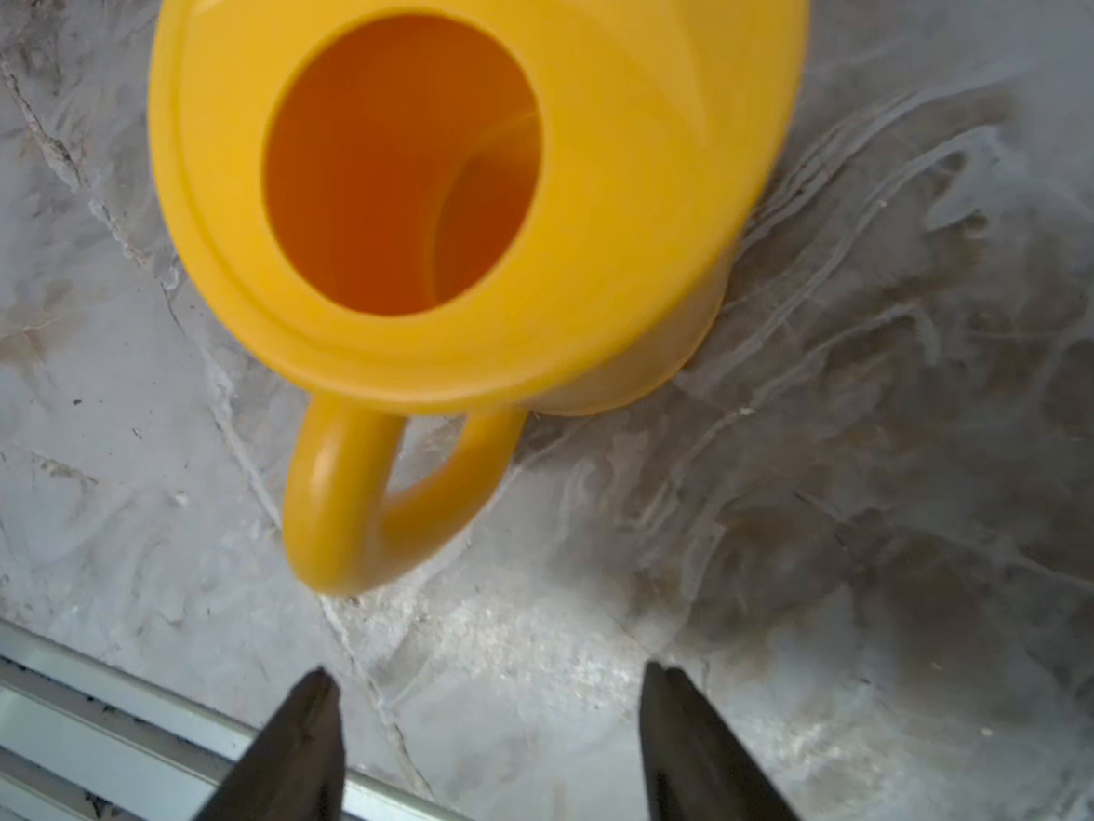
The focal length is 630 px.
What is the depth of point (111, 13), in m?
0.264
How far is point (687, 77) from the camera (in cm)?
7.3
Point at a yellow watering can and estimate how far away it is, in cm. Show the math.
Position in the image: (482, 32)
Edges: (158, 191), (760, 191)
Span in the image = 760 − 158 = 602 px
True span ≈ 8.4 cm
Distance = focal length × true span / span in the image = 630 × 8.4 / 602 = 8.8 cm
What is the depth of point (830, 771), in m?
0.165
